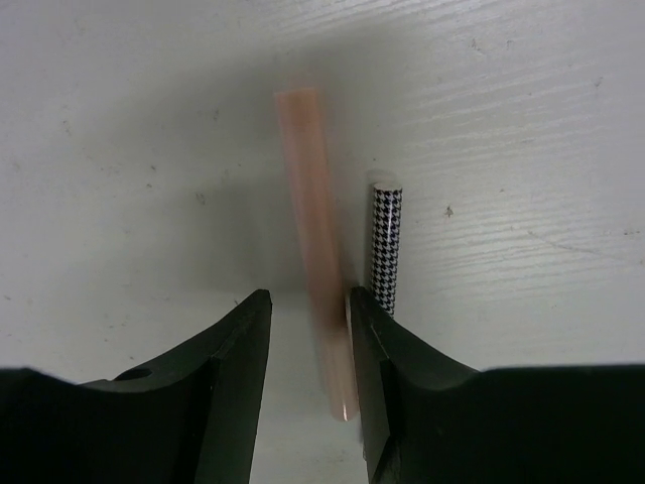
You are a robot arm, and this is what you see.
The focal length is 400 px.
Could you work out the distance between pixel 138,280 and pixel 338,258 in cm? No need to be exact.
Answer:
8 centimetres
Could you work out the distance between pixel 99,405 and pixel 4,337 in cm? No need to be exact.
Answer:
18 centimetres
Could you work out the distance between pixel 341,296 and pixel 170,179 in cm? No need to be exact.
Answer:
7 centimetres
